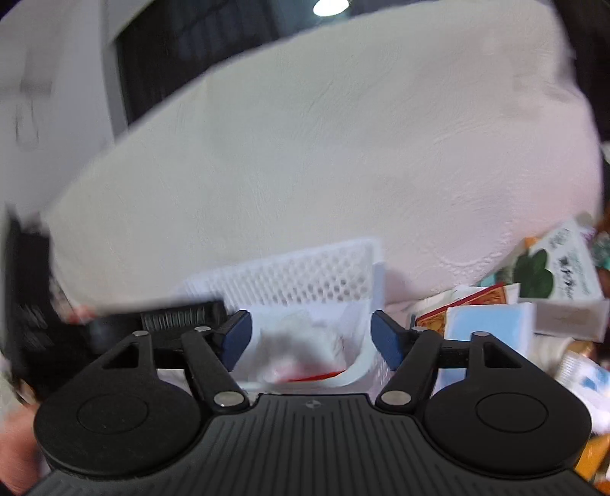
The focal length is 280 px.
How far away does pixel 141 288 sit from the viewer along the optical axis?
675 millimetres

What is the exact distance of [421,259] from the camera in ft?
1.323

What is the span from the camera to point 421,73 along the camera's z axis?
0.345 meters

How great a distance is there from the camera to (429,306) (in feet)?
1.325

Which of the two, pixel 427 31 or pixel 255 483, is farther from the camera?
pixel 427 31

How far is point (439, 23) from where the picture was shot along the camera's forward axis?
0.313 meters

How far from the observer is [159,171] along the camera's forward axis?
0.572 metres

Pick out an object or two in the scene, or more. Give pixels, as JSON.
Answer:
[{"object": "red-trimmed packet", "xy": [300, 355]}]

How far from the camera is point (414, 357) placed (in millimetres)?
75

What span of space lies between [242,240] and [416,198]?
1.034 ft

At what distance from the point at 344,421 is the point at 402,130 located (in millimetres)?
410

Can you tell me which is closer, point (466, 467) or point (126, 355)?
point (466, 467)

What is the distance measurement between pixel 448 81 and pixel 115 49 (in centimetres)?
174.3

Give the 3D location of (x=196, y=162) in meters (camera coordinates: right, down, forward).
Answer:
(-0.234, -0.182, 0.528)

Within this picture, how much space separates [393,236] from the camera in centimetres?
41.1

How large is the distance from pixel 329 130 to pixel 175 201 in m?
0.367

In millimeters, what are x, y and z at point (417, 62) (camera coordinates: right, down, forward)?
(165, -293, 343)

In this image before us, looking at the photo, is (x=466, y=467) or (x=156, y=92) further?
(x=156, y=92)
